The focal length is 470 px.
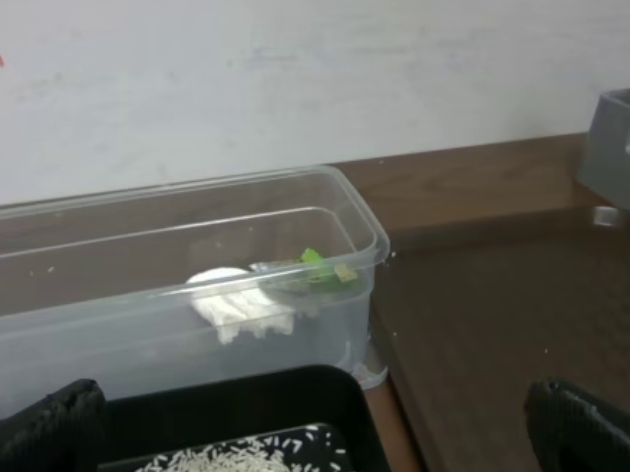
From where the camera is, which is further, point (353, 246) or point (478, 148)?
point (478, 148)

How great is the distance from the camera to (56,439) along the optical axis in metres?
0.081

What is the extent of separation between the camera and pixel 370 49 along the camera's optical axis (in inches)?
22.17

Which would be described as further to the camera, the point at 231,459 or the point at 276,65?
the point at 276,65

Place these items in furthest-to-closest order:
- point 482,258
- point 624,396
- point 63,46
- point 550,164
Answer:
point 550,164, point 63,46, point 482,258, point 624,396

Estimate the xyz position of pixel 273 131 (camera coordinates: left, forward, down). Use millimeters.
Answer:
(52, 587, -131)

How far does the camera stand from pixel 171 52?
52.2 cm

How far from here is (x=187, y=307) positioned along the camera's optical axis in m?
0.249

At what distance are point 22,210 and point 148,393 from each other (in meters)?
0.170

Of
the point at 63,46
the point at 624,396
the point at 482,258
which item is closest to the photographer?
the point at 624,396

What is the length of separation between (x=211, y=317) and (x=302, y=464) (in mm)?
96

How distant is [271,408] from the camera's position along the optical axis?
269 mm

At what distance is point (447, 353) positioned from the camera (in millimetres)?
324

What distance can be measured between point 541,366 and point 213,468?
218 mm

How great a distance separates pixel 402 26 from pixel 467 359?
1.354 feet

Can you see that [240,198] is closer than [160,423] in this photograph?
No

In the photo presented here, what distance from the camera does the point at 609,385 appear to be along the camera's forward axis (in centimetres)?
29.2

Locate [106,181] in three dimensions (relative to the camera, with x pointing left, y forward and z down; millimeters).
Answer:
(258, 575, -67)

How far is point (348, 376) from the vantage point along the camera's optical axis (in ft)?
0.847

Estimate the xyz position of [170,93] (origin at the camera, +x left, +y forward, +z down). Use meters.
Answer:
(0.169, 0.542, -0.165)

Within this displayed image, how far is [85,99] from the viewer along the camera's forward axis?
1.729ft

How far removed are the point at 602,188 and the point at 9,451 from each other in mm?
575

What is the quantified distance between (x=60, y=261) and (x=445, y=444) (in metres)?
0.294
